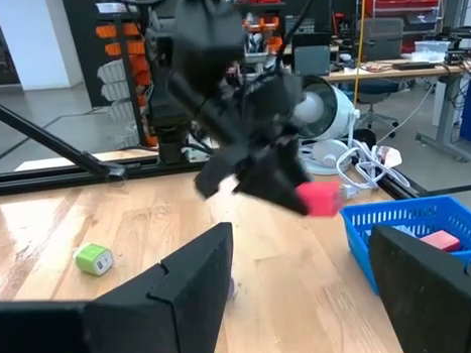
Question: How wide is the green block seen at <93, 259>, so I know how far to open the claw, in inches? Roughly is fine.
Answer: 2 inches.

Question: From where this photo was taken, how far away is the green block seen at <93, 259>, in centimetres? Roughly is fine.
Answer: 39 centimetres.

